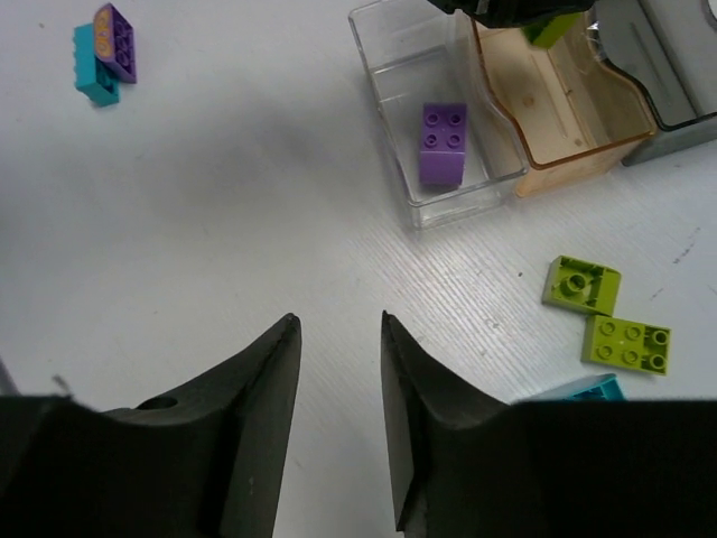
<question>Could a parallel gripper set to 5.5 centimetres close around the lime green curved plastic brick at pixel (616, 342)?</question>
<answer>yes</answer>
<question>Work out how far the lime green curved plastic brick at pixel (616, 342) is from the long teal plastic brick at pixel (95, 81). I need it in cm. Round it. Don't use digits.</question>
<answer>forty-seven centimetres</answer>
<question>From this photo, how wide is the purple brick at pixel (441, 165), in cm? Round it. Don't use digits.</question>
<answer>three centimetres</answer>
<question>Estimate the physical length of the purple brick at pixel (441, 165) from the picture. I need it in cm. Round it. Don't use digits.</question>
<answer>six centimetres</answer>
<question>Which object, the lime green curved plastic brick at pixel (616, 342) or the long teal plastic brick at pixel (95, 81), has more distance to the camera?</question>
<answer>the long teal plastic brick</answer>
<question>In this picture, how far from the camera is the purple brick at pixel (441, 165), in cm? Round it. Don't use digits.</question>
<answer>thirty-one centimetres</answer>
